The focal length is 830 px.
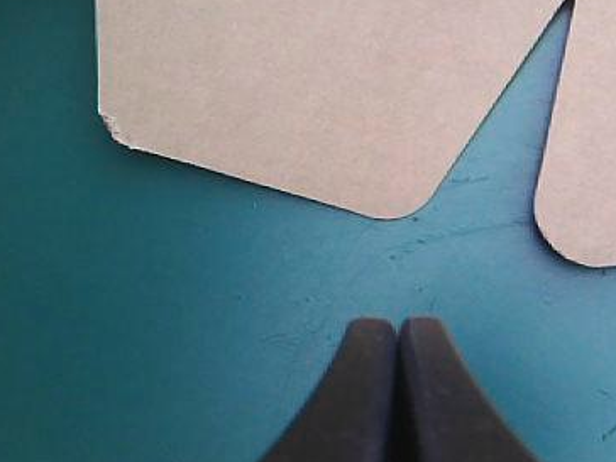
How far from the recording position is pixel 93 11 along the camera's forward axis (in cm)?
32.0

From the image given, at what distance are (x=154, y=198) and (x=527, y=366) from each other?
144mm

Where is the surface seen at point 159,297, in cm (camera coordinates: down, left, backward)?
(2.3, 5.2, -30.6)

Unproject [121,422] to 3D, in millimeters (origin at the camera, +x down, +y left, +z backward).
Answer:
(65, 64, -304)

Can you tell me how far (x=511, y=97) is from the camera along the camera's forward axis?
0.949 ft

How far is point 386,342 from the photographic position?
109 millimetres

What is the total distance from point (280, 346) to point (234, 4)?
12.2 centimetres

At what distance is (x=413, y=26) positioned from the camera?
28.5 centimetres

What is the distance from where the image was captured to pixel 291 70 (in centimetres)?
29.4

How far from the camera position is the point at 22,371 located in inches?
12.25

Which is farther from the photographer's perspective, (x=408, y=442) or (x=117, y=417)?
(x=117, y=417)

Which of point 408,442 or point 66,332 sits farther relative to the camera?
point 66,332

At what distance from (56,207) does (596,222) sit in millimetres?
192

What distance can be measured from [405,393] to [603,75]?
0.219m

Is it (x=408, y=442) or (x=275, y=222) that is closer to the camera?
(x=408, y=442)

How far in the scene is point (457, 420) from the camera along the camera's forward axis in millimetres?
91

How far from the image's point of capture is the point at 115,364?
30.6cm

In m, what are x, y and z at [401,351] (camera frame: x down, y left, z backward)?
(0.015, -0.012, -0.107)

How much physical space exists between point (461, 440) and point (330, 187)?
8.34 inches

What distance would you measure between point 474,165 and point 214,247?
97mm

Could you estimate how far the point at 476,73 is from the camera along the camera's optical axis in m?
0.284
